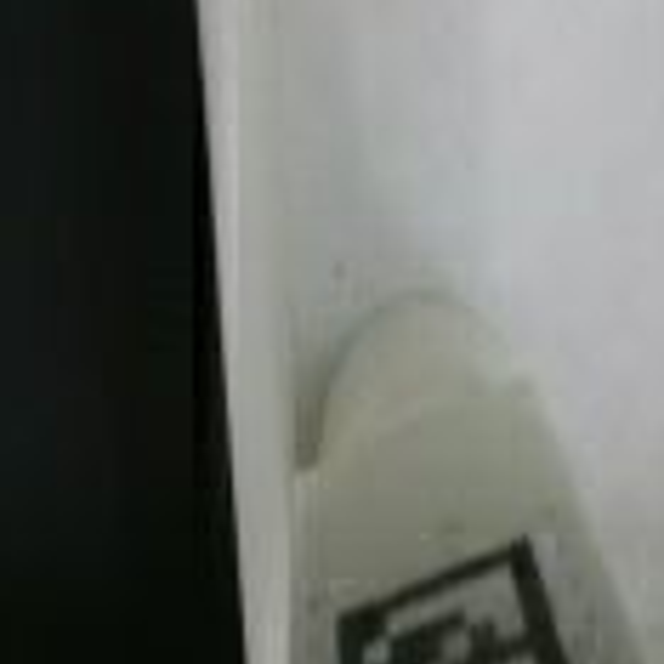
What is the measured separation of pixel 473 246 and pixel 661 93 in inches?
1.16

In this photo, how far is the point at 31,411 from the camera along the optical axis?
13.9cm

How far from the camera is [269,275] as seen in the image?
0.358 feet

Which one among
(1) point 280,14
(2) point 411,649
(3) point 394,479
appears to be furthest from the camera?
(1) point 280,14

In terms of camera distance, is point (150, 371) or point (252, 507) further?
point (150, 371)

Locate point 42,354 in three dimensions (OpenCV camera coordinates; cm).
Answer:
(-4.4, 0.2, 13.8)

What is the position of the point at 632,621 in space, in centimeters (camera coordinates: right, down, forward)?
(4.9, 2.6, 14.5)

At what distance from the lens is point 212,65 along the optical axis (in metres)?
0.104

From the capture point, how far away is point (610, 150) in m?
0.132

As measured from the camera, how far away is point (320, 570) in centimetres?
9.6

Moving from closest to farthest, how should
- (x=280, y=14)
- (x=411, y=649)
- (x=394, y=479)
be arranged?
(x=411, y=649)
(x=394, y=479)
(x=280, y=14)

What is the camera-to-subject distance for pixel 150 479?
0.141m

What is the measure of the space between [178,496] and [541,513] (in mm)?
67

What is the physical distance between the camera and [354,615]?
0.295ft

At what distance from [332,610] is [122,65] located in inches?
2.44

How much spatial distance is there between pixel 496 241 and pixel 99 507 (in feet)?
0.218

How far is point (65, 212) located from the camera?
0.134m

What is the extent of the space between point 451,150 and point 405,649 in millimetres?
58

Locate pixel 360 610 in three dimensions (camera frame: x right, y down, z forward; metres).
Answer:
(0.003, 0.016, 0.091)

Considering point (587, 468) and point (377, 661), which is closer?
point (377, 661)

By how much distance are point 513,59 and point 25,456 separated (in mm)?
82

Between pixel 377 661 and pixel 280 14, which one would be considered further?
pixel 280 14

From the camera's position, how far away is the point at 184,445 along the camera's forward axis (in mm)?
141
